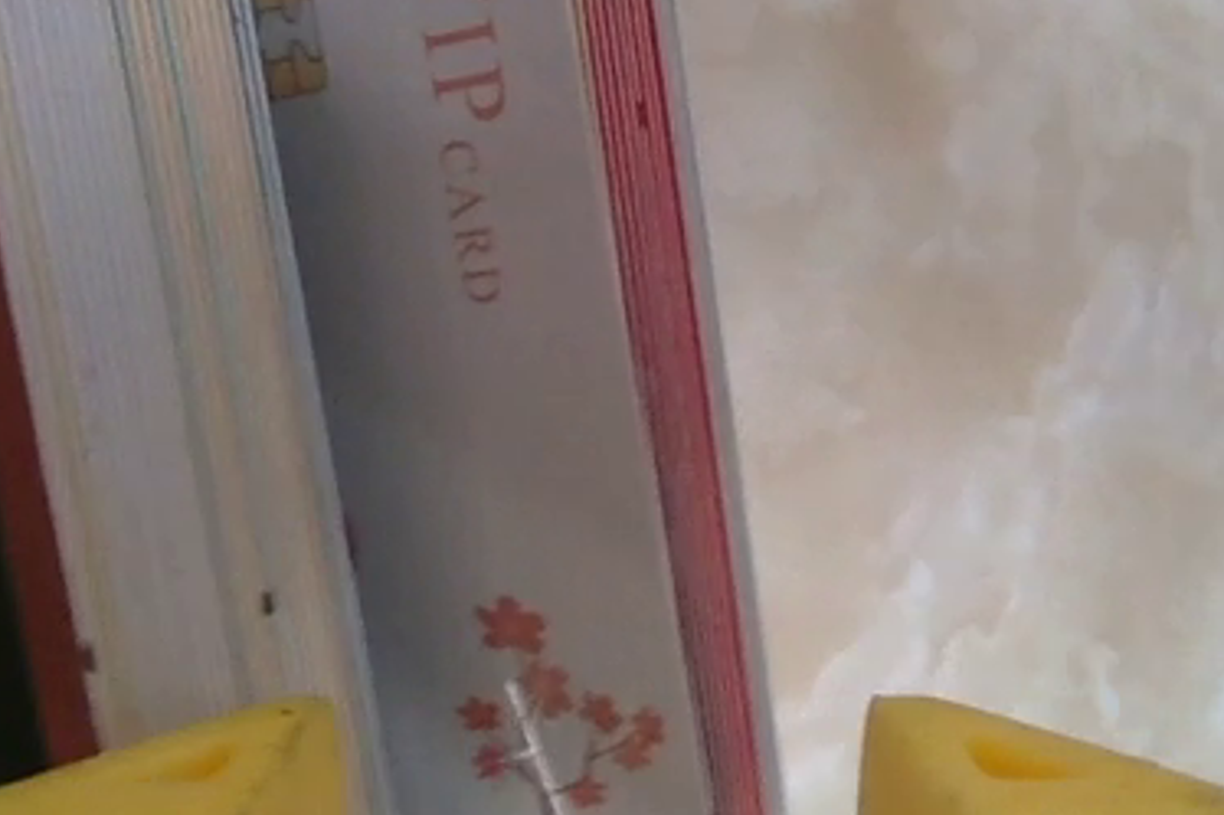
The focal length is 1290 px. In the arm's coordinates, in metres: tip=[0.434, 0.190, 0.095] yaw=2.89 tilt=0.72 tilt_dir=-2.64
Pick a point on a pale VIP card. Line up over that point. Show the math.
Pale VIP card: at (502, 361)
Going straight down, the gripper lands at: (502, 702)
Offset right in the picture ~ -0.003 m
Offset up in the picture ~ 0.029 m
Picture right, in the arm's axes = (cos(yaw), sin(yaw)) = (cos(2.89), sin(2.89)) = (-0.969, 0.249)
Picture up, in the arm's axes = (-sin(yaw), cos(yaw)) = (-0.249, -0.969)
Move = offset right * picture right + offset up * picture up = -0.003 * (-0.969, 0.249) + 0.029 * (-0.249, -0.969) = (-0.004, -0.029) m
Goal = tip + move = (0.434, 0.190) + (-0.004, -0.029) = (0.430, 0.161) m
Distance to move = sqrt((-0.004)**2 + (-0.029)**2) = 0.029 m
Lined up before the move (within 0.02 m)? 0.029 >= 0.02, so no
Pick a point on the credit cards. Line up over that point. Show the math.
Credit cards: at (44, 459)
Going straight down, the gripper lands at: (502, 702)
Offset right in the picture ~ -0.036 m
Offset up in the picture ~ 0.024 m
Picture right, in the arm's axes = (cos(yaw), sin(yaw)) = (cos(2.89), sin(2.89)) = (-0.969, 0.249)
Picture up, in the arm's axes = (-sin(yaw), cos(yaw)) = (-0.249, -0.969)
Move = offset right * picture right + offset up * picture up = -0.036 * (-0.969, 0.249) + 0.024 * (-0.249, -0.969) = (0.029, -0.032) m
Goal = tip + move = (0.434, 0.190) + (0.029, -0.032) = (0.463, 0.158) m
Distance to move = sqrt(0.029**2 + (-0.032)**2) = 0.043 m
Lined up before the move (within 0.02 m)? 0.043 >= 0.02, so no
